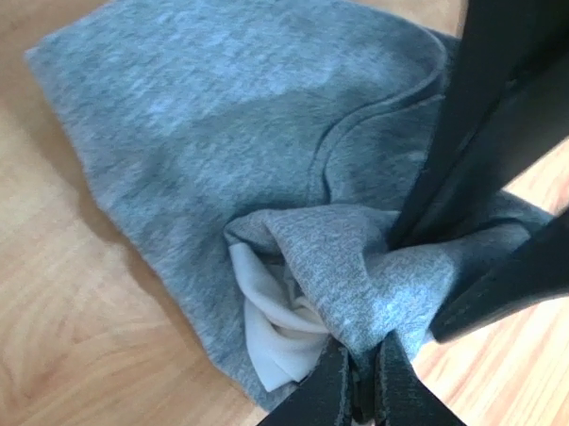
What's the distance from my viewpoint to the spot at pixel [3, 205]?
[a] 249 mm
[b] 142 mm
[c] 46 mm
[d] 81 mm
[b]
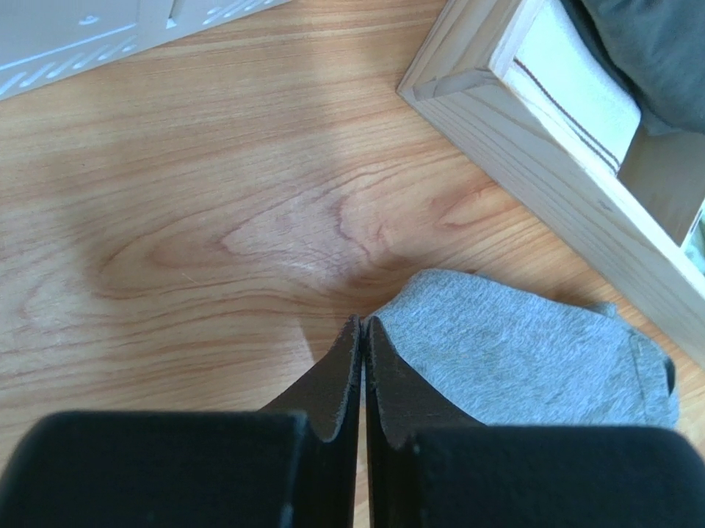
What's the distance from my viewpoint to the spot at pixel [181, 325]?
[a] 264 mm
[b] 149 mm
[b]
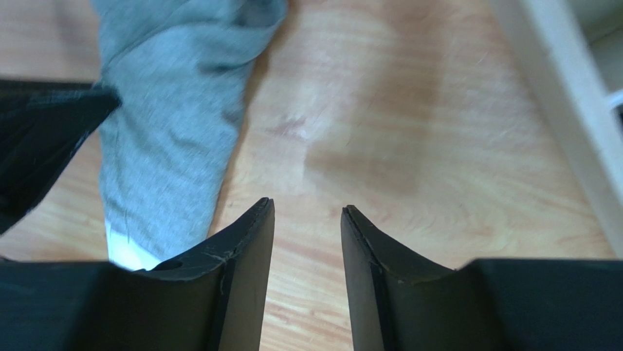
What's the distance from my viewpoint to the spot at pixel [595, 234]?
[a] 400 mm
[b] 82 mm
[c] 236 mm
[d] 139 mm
[d]
